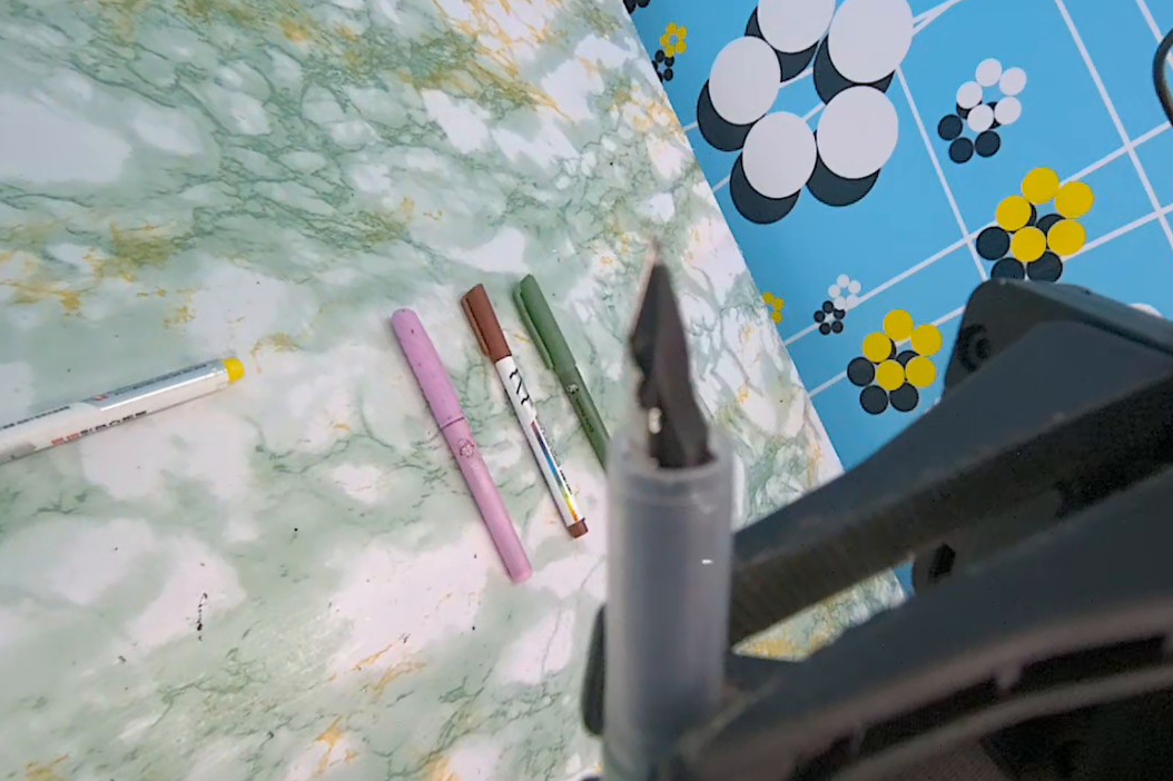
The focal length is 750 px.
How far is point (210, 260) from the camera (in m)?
0.31
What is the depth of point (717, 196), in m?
0.78
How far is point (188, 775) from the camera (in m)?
0.24
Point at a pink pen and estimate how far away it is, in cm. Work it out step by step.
Pixel: (434, 382)
Opposite edges: (400, 309), (525, 580)
Apparent size = √((525 − 400)² + (580 − 309)²) = 298 px
Real size ≈ 13.7 cm
Distance = focal length × real size ÷ apparent size = 750 × 13.7 ÷ 298 = 34.5 cm
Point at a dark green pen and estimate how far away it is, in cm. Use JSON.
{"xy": [531, 298], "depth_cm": 44.0}
